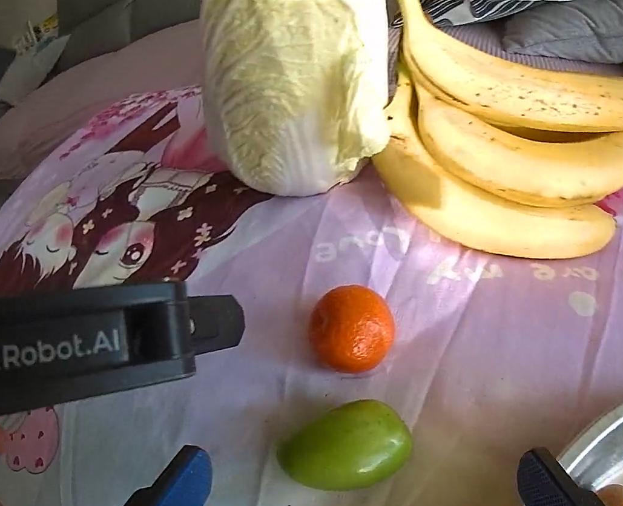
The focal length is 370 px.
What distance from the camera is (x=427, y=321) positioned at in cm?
17.9

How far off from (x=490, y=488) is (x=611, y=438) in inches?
2.28

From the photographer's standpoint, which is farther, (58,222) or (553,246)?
(58,222)

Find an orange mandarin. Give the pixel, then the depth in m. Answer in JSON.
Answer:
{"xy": [352, 328], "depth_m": 0.152}

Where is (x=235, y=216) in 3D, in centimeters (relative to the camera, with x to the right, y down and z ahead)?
(-5.3, -2.7, 26.0)

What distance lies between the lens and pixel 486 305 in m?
0.18

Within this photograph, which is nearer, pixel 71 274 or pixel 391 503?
pixel 391 503

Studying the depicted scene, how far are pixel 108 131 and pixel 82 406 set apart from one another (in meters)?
0.38

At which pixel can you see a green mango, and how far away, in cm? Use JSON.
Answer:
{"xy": [346, 446], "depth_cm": 12.4}

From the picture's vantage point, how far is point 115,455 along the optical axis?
0.16 metres

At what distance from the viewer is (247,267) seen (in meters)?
0.22

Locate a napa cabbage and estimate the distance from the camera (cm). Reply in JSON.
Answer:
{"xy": [295, 77], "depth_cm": 16.5}

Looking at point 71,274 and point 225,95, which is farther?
point 71,274

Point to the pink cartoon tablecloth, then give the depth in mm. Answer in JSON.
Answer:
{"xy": [476, 337], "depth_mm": 167}

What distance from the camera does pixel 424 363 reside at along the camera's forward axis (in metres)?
0.17

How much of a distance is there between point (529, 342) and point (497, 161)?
9.6 cm

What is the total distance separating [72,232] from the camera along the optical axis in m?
0.29

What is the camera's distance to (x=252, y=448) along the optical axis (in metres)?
0.15

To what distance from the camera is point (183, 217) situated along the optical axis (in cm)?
26.7

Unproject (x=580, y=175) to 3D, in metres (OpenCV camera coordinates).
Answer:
(0.142, -0.052, 0.163)

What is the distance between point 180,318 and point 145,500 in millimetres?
49
